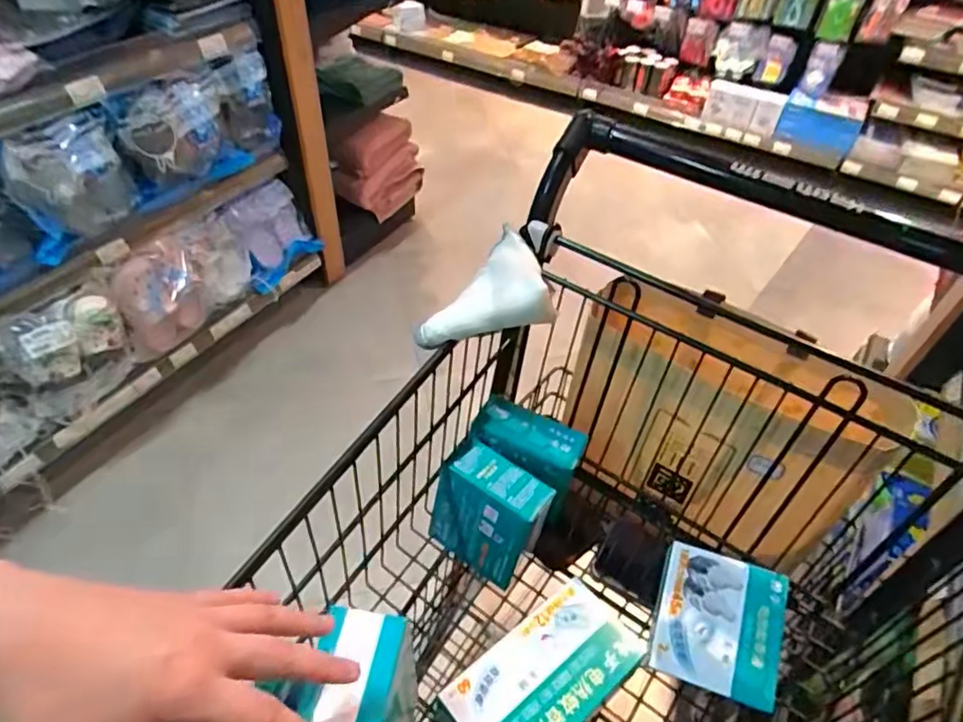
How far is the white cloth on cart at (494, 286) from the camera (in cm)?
55.8
